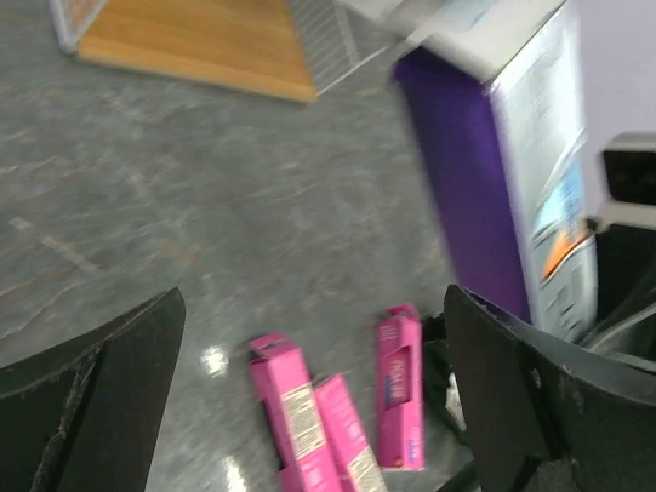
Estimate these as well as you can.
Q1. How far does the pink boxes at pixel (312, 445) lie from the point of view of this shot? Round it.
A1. 40 cm.

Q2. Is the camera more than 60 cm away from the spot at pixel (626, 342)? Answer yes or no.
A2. No.

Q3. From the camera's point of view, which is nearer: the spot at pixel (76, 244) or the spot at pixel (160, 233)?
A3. The spot at pixel (76, 244).

